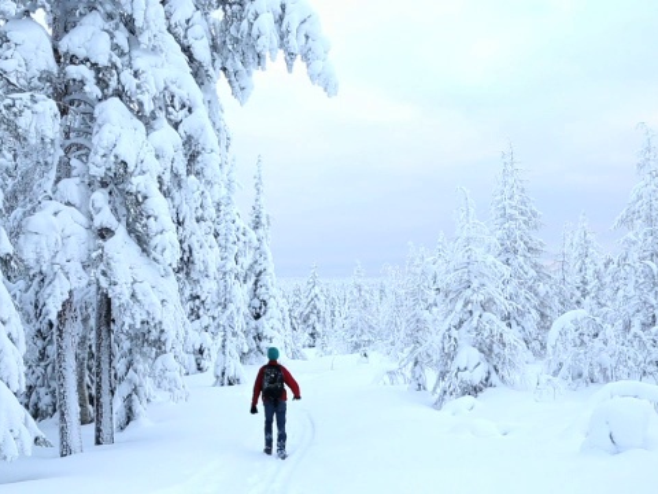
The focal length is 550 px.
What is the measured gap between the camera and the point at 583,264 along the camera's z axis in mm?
43722

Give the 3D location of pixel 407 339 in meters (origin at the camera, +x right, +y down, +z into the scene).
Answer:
(4.18, 4.90, 29.23)

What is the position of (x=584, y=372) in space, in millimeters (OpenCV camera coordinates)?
(9345, 4587, 19978)

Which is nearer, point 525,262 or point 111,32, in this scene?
point 111,32

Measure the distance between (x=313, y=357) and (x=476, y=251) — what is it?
48.2 m

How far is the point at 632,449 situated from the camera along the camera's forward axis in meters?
7.96

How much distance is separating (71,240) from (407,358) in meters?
15.0

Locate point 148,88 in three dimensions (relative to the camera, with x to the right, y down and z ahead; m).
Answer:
(-3.59, -3.15, 11.15)

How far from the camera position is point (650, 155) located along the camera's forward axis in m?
23.5

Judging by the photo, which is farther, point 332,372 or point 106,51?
point 332,372

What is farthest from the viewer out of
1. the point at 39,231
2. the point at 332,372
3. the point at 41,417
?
the point at 332,372

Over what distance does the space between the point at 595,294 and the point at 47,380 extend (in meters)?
31.2

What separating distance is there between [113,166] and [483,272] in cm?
1359

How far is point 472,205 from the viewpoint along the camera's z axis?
19869 mm

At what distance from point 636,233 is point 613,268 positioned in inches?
71.5

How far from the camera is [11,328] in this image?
8777mm

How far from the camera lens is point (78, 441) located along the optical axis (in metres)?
11.1

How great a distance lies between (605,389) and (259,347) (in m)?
32.4

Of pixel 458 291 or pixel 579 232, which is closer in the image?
pixel 458 291

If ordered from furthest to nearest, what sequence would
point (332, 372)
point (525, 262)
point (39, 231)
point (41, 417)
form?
point (332, 372), point (525, 262), point (41, 417), point (39, 231)

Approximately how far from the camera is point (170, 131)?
38.1 ft

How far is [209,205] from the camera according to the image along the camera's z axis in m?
13.5

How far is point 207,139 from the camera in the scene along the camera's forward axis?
12.0 metres
